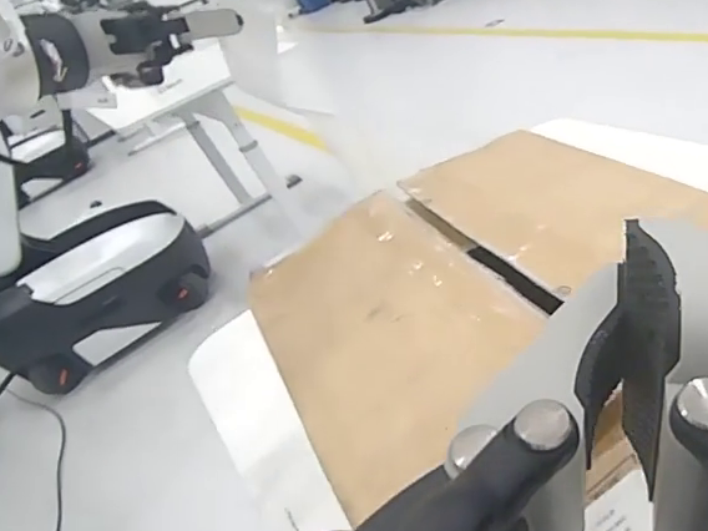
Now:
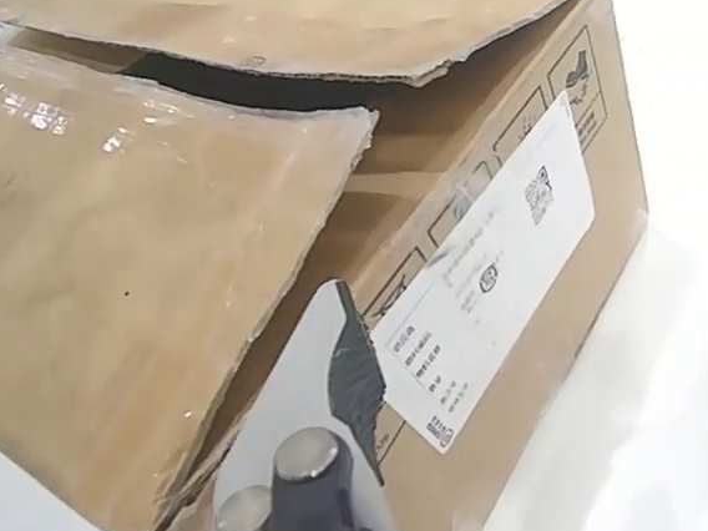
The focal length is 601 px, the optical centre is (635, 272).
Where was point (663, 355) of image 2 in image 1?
out of view
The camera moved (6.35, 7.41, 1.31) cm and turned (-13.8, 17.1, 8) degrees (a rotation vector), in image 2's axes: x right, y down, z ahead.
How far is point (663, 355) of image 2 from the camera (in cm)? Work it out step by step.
In image 1: out of view, so can't triangulate
Estimated depth ≈ 32.1 cm
